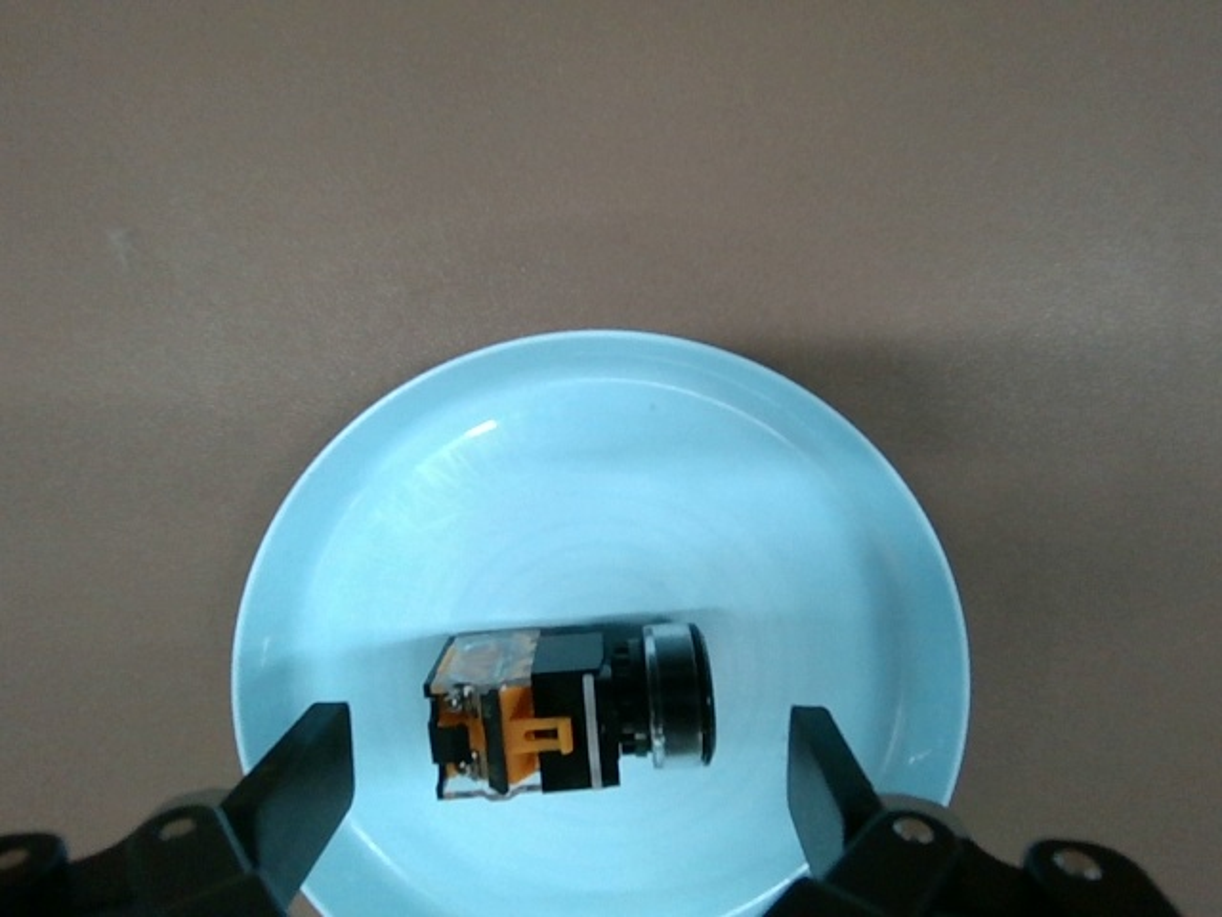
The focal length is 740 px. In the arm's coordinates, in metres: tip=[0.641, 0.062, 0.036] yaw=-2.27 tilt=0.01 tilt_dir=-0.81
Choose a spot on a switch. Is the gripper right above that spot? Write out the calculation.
Switch: at (569, 711)
Spot straight below the gripper: (570, 744)
Error right in the picture ≈ 0.000 m
Error up in the picture ≈ 0.008 m
Picture right, in the arm's axes = (cos(yaw), sin(yaw)) = (cos(-2.27), sin(-2.27)) = (-0.644, -0.765)
Picture up, in the arm's axes = (-sin(yaw), cos(yaw)) = (0.765, -0.644)
Move = error right × picture right + error up × picture up = 0.000 × (-0.644, -0.765) + 0.008 × (0.765, -0.644) = (0.006, -0.005) m
Goal = tip + move = (0.641, 0.062) + (0.006, -0.005) = (0.647, 0.057) m
Distance to move = √(0.006² + (-0.005)²) = 0.008 m
Lined up (within 0.02 m)? 0.008 < 0.02, so yes
